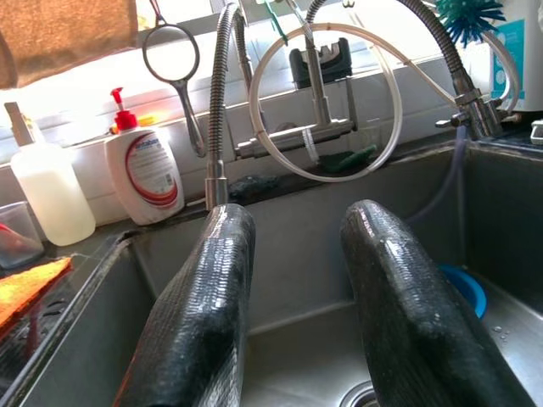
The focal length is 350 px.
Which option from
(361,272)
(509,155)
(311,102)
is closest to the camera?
(361,272)

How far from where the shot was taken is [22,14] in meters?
0.442

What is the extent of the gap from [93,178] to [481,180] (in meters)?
0.573

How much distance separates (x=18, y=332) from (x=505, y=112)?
1.705 ft

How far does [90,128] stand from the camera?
1.789ft

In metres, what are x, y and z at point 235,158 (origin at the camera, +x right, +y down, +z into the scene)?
(-0.057, -0.063, 0.502)

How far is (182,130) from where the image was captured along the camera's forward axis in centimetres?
51.6

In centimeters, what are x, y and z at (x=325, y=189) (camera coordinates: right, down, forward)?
(7.7, -1.7, 50.2)

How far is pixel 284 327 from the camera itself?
0.546 metres

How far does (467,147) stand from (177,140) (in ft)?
1.425

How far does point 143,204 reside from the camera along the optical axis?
1.546 ft

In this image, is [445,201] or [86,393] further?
[445,201]

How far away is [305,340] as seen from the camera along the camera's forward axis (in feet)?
1.681

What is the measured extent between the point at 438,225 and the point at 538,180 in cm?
17.0

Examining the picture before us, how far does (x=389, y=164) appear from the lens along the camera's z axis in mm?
508

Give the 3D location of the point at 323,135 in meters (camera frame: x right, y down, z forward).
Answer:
(0.073, -0.096, 0.495)

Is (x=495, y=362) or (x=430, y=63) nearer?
(x=495, y=362)

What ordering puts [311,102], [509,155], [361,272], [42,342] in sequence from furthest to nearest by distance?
[311,102] > [509,155] > [42,342] > [361,272]

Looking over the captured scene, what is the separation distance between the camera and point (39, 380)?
0.781 ft

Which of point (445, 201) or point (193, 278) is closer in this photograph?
point (193, 278)

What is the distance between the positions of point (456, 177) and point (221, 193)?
15.26 inches

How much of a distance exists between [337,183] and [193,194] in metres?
0.224

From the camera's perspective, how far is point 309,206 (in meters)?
0.506
